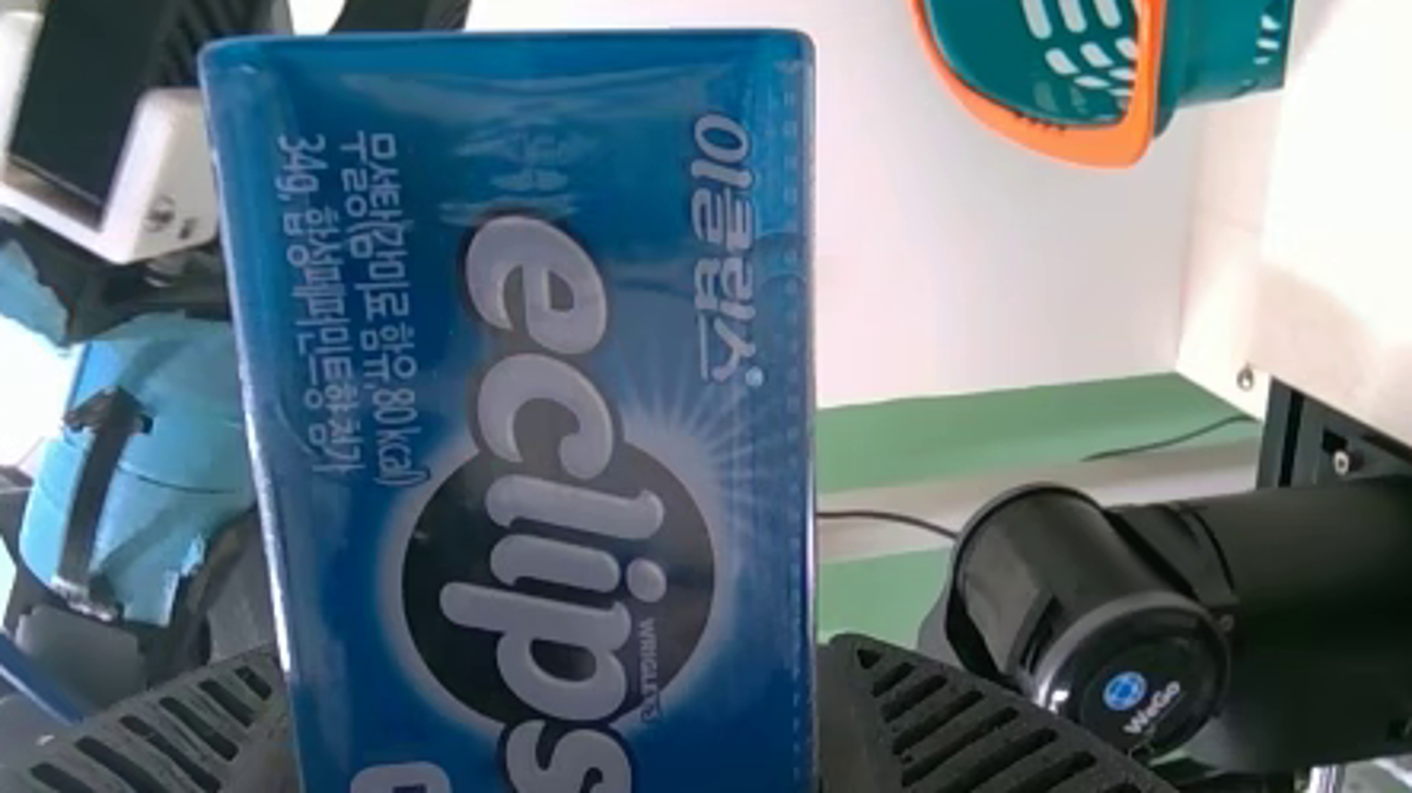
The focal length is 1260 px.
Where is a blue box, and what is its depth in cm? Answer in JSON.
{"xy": [524, 253], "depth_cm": 7.7}
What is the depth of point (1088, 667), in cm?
38.9
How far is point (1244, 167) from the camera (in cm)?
71.6
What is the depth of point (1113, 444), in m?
1.028
